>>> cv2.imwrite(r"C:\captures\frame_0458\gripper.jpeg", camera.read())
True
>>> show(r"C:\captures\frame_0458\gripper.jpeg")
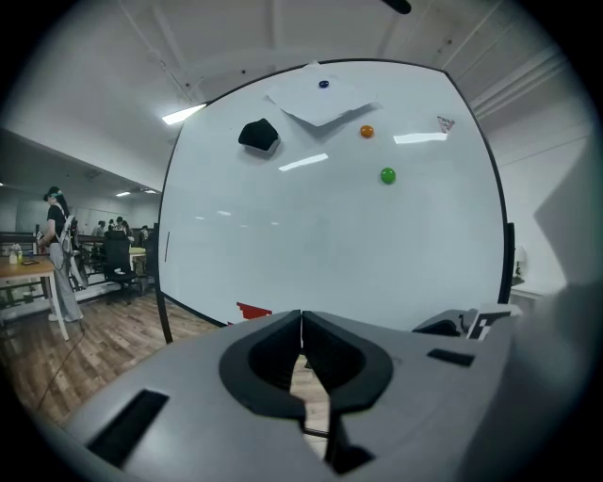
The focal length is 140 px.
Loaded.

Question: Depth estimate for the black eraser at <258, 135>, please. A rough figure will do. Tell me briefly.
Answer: Depth: 29 cm.

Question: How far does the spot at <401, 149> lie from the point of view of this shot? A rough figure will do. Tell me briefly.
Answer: 24 cm.

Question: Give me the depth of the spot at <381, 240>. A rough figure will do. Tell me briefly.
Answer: Approximately 25 cm.

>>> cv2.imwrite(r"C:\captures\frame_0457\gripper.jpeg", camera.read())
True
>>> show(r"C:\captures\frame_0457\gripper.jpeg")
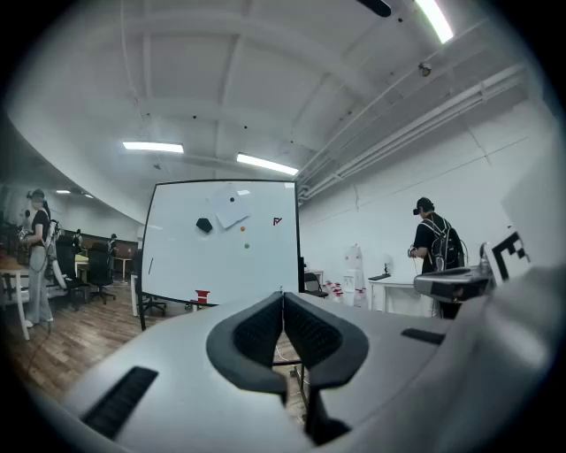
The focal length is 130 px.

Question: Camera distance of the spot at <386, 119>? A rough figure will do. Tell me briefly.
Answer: Looks like 185 cm.

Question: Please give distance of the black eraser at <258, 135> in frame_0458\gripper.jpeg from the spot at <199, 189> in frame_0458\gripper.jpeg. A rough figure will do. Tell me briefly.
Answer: Approximately 27 cm.

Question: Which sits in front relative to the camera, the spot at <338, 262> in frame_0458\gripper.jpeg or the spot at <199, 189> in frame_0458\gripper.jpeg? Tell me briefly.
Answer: The spot at <338, 262> in frame_0458\gripper.jpeg, I think.

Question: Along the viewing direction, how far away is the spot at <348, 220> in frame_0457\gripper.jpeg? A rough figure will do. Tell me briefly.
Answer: I'd estimate 300 cm.

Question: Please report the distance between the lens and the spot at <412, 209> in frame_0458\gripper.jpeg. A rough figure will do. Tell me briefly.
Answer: The camera is 24 cm from the spot at <412, 209> in frame_0458\gripper.jpeg.

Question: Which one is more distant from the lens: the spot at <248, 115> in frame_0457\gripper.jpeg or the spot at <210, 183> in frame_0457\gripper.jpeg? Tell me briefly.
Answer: The spot at <248, 115> in frame_0457\gripper.jpeg is the more distant one.

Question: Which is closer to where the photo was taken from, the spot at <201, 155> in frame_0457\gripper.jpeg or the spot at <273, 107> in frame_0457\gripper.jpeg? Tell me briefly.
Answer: The spot at <273, 107> in frame_0457\gripper.jpeg.

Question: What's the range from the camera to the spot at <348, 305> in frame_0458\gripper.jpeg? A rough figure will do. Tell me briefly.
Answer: Its depth is about 27 cm.

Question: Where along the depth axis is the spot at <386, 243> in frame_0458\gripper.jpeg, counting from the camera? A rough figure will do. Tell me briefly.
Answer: I'd say 25 cm.

